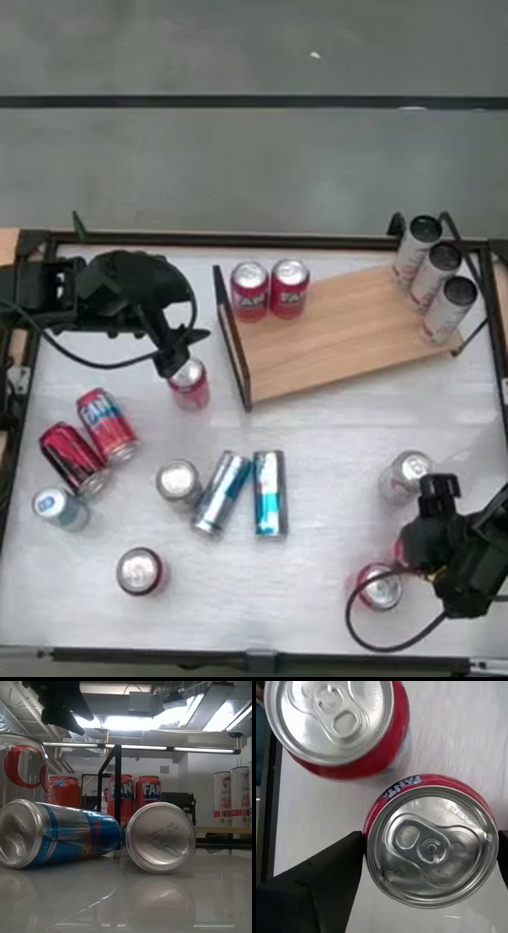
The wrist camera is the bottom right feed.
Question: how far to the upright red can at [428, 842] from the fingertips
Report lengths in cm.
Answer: approx 1.2 centimeters

